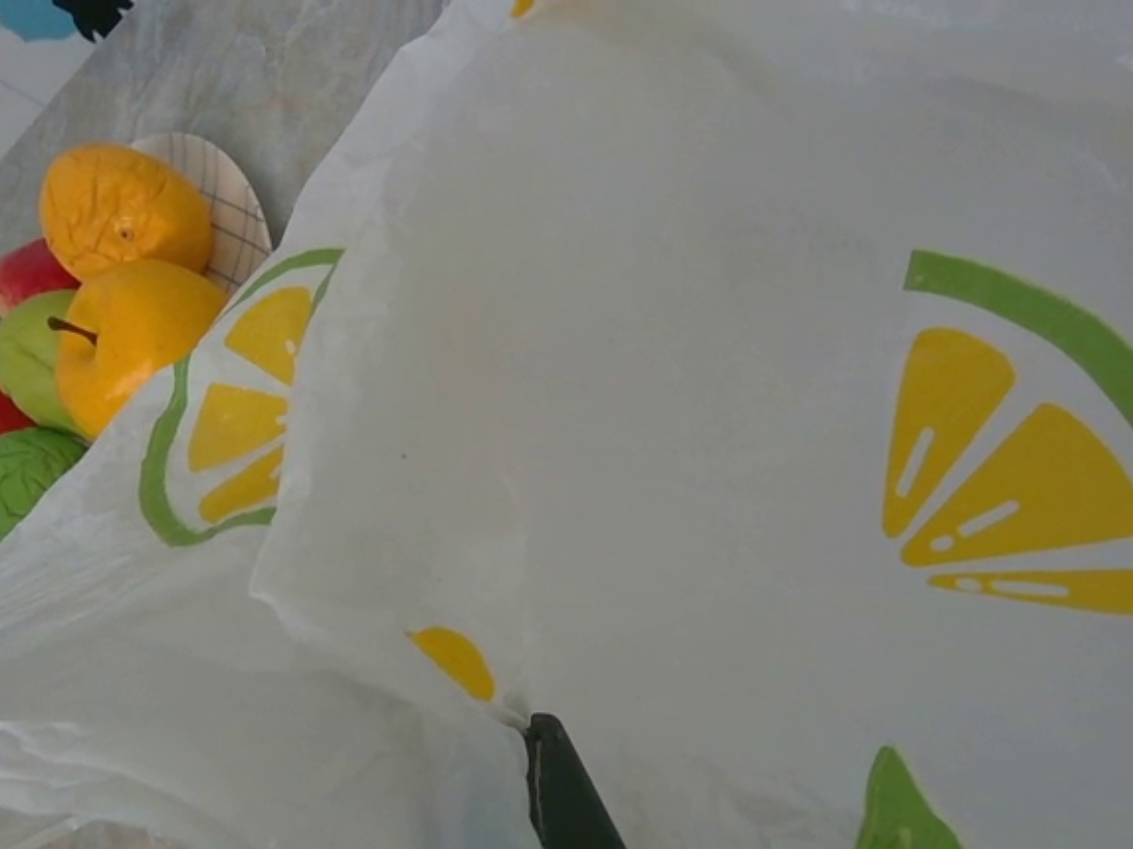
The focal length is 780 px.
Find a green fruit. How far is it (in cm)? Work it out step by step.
Pixel: (26, 345)
Edges: (32, 298), (34, 420)
Size in the image = sqrt((34 - 32)^2 + (420 - 298)^2) = 122 px
True size ≈ 5.5 cm
Distance = focal length * true size / size in the image = 780 * 5.5 / 122 = 35.2 cm
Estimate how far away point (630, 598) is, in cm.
21.5
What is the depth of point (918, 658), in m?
0.194
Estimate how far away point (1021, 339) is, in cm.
19.3
